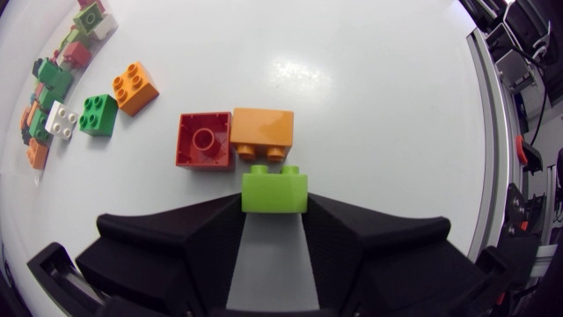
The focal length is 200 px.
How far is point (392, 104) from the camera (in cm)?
14.1
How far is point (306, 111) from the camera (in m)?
0.14
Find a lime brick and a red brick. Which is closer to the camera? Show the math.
Lime brick: at (274, 187), depth ≈ 9.5 cm
Red brick: at (204, 142), depth ≈ 11.6 cm
Compare the depths: 9.5 < 11.6
Answer: lime brick
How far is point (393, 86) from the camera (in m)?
0.15
